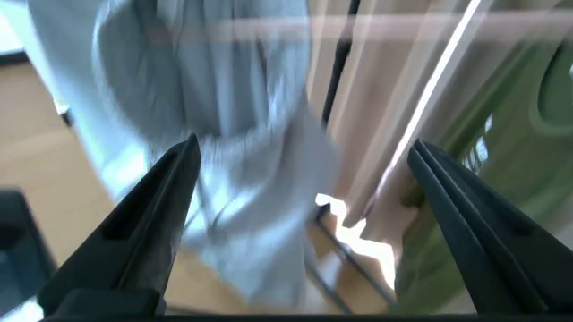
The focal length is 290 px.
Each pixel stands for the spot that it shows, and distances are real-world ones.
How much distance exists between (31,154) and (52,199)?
1.056 feet

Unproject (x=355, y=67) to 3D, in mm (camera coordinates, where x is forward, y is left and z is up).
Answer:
(862, -209, 277)

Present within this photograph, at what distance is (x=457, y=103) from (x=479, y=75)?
0.247 ft

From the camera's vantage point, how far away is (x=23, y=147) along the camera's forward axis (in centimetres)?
141.1

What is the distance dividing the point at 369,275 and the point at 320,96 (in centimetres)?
70.1

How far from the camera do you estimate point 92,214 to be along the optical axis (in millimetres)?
1208

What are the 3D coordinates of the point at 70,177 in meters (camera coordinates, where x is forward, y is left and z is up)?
(1.315, 0.972, -0.073)

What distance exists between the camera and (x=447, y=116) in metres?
0.711

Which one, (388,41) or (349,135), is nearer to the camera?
(388,41)

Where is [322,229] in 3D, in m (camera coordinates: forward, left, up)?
(1.237, -0.160, -0.287)

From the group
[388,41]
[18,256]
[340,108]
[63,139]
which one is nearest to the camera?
[18,256]

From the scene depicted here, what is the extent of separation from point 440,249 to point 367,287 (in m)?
0.721

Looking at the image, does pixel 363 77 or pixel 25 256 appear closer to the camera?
pixel 25 256

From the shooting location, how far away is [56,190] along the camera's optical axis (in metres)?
1.267

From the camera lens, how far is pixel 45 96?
5.418ft

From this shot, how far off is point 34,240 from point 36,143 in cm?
136.3

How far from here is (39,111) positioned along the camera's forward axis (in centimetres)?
157.4

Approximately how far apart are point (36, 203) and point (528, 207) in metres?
1.601

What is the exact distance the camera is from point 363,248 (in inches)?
46.72

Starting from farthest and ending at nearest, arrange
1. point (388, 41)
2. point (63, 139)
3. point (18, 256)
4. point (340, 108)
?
point (63, 139) → point (340, 108) → point (388, 41) → point (18, 256)

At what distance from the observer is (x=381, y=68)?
2.487ft

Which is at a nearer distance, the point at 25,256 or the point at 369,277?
the point at 25,256

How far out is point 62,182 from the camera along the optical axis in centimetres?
129.9
